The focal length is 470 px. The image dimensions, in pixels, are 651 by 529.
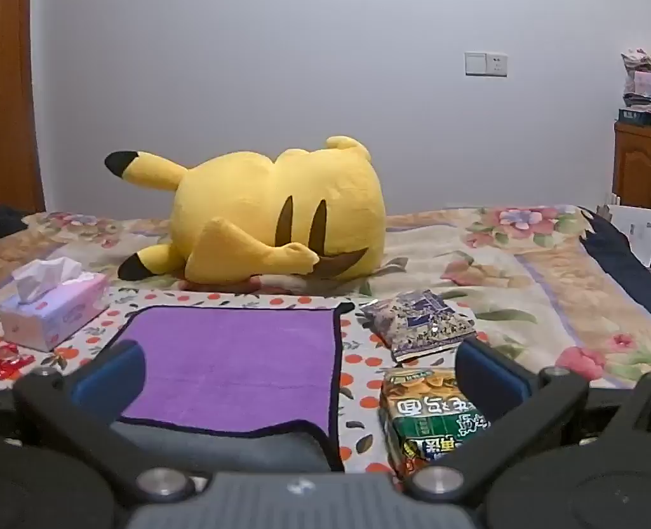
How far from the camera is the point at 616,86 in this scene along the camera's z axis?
1624mm

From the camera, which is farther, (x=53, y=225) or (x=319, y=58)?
(x=319, y=58)

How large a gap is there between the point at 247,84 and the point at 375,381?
157.2 cm

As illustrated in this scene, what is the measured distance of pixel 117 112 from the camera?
1.85 m

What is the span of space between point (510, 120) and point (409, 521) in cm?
193.7

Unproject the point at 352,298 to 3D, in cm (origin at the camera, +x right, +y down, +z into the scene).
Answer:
(4.2, 5.2, 72.3)

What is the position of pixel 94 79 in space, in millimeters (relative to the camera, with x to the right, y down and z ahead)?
(-1032, -818, 1805)

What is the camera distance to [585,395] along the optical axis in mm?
79

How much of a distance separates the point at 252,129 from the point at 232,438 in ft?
5.30

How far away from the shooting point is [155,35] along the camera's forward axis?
1726 millimetres

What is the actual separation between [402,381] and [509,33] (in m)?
1.70

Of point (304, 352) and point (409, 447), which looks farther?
point (304, 352)

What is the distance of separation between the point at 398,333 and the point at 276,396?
0.18 metres

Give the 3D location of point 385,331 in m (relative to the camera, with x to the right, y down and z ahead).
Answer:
(0.077, 0.086, 0.592)

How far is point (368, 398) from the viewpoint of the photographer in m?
0.47

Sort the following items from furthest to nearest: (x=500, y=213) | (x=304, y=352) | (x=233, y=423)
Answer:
1. (x=500, y=213)
2. (x=304, y=352)
3. (x=233, y=423)

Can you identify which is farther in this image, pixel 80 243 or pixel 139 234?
pixel 139 234

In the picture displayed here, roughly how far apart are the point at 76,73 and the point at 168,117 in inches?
20.88

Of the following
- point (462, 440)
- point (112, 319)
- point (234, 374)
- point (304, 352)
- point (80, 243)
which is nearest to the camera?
point (462, 440)

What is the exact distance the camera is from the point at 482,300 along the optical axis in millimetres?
721

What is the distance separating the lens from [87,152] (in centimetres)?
192.4

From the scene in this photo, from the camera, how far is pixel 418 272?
0.86 meters

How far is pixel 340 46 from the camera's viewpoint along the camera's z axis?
170.0 cm
